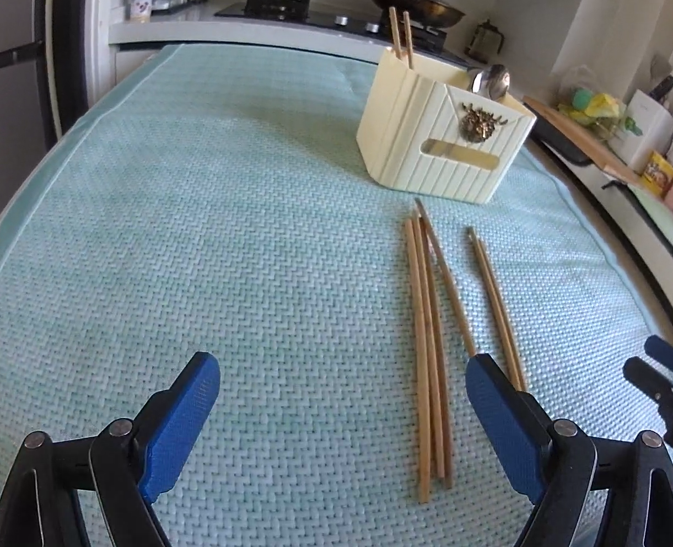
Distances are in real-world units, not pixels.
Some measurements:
I'd like to know the distance between the point at <195, 309> and the point at <210, 328>.
=> 1.8 centimetres.
Give me the range from the camera to the point at <332, 249>.
=> 26.6 centimetres.
How far is the point at <600, 347> from where the picture was taken?
=> 26.4 centimetres.
Compared with the point at <461, 546>, is the point at <195, 309> closer to the camera?
=> No.
Say whether the point at <210, 328> sits closer to the lens than the point at <426, 454> does.
=> No.
What's the camera's distance to the point at <320, 503>?
=> 14.2 centimetres.
